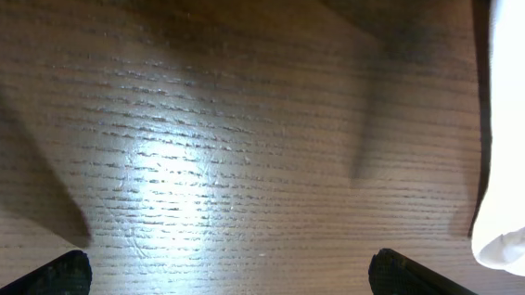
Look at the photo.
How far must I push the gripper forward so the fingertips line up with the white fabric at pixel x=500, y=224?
Roughly 48 mm.
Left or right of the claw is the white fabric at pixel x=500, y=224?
Right, no doubt.
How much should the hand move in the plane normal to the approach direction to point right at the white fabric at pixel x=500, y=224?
The gripper should go 134 mm to the right and 22 mm down.
